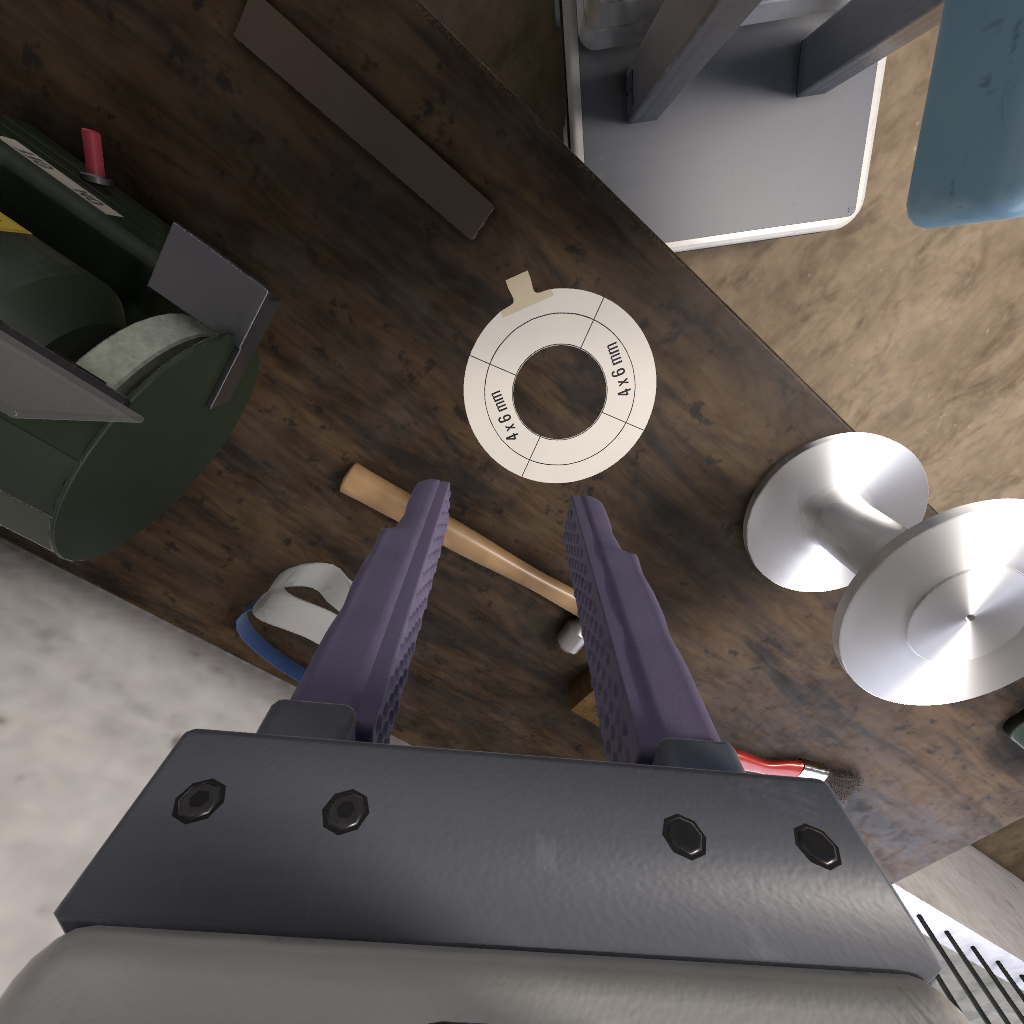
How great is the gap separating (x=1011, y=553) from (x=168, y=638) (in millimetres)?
786

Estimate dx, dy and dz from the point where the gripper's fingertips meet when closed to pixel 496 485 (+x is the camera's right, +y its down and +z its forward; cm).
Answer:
(-1.4, -2.6, 31.1)

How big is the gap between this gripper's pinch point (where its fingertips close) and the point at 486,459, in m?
0.30

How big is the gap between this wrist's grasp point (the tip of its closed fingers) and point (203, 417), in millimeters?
258

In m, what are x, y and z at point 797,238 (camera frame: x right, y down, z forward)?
(0.683, -0.654, 1.154)

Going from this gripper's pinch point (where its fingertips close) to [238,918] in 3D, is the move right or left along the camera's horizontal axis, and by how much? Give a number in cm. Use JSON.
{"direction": "left", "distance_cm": 2.3}

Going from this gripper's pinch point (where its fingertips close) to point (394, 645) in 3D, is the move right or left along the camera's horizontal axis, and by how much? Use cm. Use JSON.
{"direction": "left", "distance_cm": 2.1}

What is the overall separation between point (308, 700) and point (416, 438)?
0.40m

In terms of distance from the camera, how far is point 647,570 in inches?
20.53

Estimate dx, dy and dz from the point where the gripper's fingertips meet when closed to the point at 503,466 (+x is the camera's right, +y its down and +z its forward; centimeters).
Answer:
(-0.7, -4.4, 30.2)

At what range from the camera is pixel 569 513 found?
160 millimetres

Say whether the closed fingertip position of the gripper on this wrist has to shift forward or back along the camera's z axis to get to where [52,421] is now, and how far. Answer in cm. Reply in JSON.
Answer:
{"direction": "forward", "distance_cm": 5.2}

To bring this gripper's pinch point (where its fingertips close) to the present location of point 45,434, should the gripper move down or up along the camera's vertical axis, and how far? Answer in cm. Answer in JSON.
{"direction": "up", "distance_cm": 3.5}

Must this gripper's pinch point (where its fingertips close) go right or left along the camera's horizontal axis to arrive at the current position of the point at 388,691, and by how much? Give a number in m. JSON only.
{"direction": "left", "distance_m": 0.020}

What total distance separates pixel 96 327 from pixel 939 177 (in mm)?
402

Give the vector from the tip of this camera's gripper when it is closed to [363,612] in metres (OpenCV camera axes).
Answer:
(-0.028, 0.021, -0.072)

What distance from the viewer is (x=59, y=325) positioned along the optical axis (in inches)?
10.10

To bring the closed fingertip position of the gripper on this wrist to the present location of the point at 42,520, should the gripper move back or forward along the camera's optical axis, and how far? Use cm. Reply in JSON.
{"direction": "forward", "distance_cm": 6.9}

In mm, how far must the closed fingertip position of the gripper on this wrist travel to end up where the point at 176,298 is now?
250

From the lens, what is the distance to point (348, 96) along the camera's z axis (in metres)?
0.34
